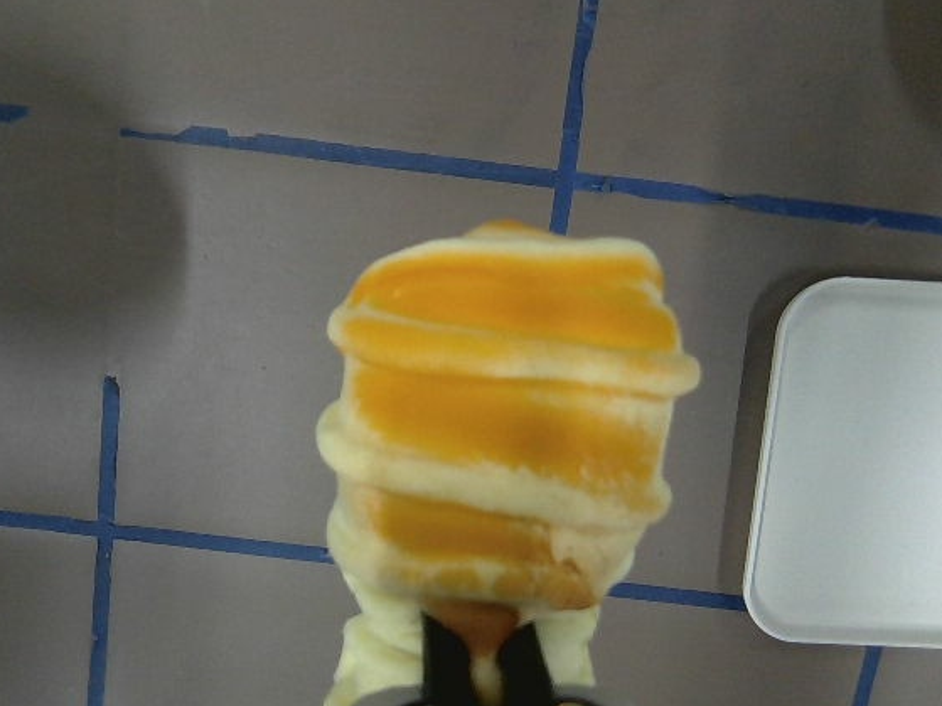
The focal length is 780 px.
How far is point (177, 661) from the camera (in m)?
0.493
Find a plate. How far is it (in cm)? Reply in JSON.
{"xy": [850, 543], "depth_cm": 47.3}
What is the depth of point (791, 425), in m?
0.460
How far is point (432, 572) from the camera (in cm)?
12.5
